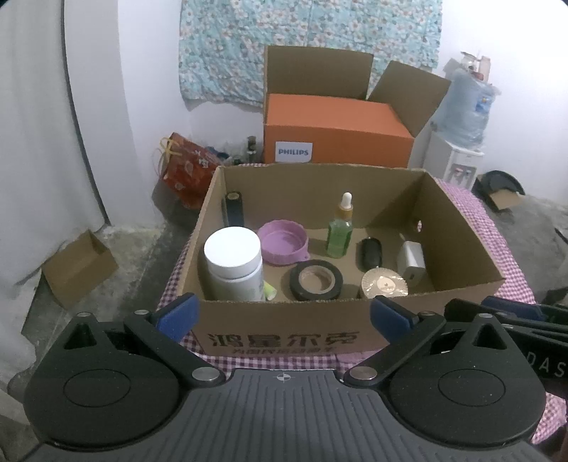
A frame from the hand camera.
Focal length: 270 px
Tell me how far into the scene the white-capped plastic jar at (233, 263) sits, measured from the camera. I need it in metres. I'd estimate 0.222 metres.
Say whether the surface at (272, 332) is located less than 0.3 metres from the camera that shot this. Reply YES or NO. YES
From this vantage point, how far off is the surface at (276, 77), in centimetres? About 90.6 centimetres.
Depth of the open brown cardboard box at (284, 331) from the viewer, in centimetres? Roughly 22.0 centimetres.
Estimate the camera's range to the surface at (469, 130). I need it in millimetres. Looks like 1107 millimetres.
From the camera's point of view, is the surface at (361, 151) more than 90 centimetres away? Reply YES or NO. NO
